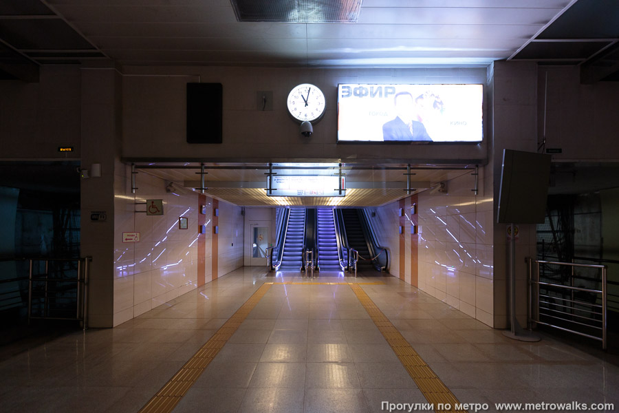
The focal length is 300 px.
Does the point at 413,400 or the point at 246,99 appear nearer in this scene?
the point at 413,400

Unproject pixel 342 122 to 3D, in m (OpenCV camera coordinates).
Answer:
(0.50, -1.27, 4.54)

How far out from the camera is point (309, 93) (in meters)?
4.58

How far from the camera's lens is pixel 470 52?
169 inches

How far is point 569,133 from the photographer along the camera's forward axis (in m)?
4.47

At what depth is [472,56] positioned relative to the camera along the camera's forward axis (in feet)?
14.4

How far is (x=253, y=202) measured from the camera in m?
9.20

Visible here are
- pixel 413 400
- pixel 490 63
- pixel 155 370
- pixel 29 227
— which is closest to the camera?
pixel 413 400

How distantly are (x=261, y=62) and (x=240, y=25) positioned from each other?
2.90ft

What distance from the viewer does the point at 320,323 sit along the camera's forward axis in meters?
4.57

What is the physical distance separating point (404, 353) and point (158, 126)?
4.69 m

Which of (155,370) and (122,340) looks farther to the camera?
(122,340)

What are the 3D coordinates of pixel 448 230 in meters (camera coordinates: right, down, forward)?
(2.71, 0.47, 5.82)

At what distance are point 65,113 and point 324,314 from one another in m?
5.16

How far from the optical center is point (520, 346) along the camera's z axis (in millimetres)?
3740

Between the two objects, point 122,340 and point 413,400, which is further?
point 122,340

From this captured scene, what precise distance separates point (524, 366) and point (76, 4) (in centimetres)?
625

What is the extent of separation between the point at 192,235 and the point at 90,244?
2935 millimetres

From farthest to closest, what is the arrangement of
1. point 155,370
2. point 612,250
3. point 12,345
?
point 612,250 → point 12,345 → point 155,370

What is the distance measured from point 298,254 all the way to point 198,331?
7788 mm

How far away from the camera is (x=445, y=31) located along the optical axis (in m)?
3.80

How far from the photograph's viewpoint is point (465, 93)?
15.0 feet

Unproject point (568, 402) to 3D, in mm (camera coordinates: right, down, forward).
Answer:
(2177, 1645, 2520)
